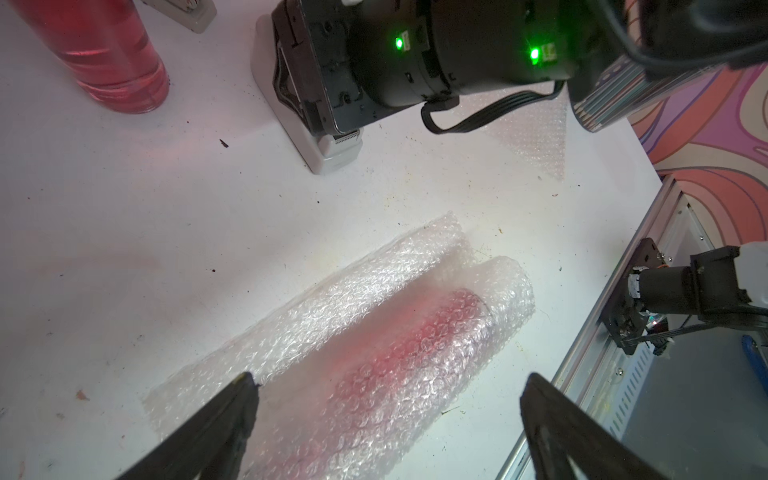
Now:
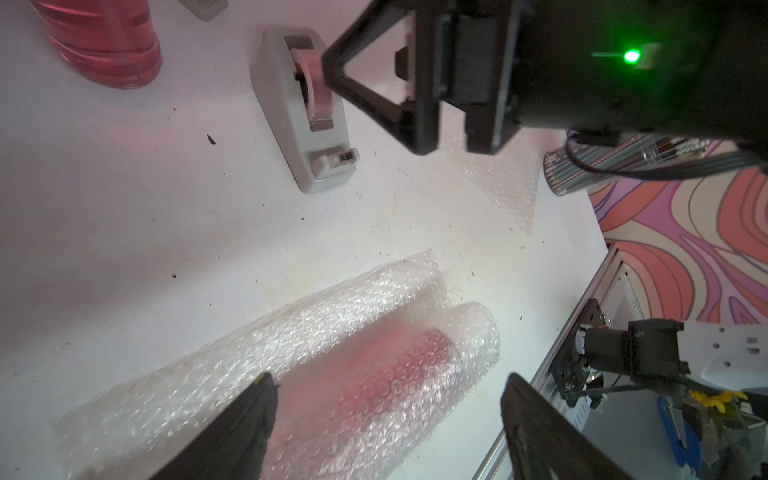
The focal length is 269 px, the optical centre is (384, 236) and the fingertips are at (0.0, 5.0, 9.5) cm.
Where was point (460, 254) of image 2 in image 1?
[484, 213]
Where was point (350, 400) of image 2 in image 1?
[382, 360]
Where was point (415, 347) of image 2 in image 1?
[442, 307]
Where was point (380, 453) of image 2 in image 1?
[417, 405]
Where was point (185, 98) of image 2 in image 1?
[195, 110]
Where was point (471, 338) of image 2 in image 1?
[499, 291]
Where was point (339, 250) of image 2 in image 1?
[357, 226]
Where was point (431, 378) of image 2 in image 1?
[460, 333]
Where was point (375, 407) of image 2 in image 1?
[406, 364]
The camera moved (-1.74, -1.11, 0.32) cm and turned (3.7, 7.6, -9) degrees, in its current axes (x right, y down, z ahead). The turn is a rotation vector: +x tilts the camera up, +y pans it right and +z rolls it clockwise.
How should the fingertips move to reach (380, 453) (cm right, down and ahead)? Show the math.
Match in image 1: (417, 405)
Lens distortion: small, but non-square pixels can throw off triangulation
Depth ≈ 18.0 cm
Right of the camera ≈ -0.3 cm
Down from the camera ≈ 13.7 cm
From the fingertips = (right, down, depth) - fingertips = (-0.3, 13.7, 18.0) - (0.0, 5.0, 9.5) = (-0.3, 8.7, 8.5) cm
Between the fingers? no
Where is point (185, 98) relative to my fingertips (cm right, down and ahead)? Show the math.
Match in image 1: (195, 110)
Lens distortion: small, but non-square pixels can throw off triangulation
Depth ≈ 20.2 cm
Right of the camera ≈ -15.0 cm
Down from the camera ≈ -9.7 cm
From the fingertips = (right, down, depth) - fingertips = (-15.0, -9.7, 20.2) - (0.0, 5.0, 9.5) = (-15.0, -14.7, 10.7) cm
Between the fingers? no
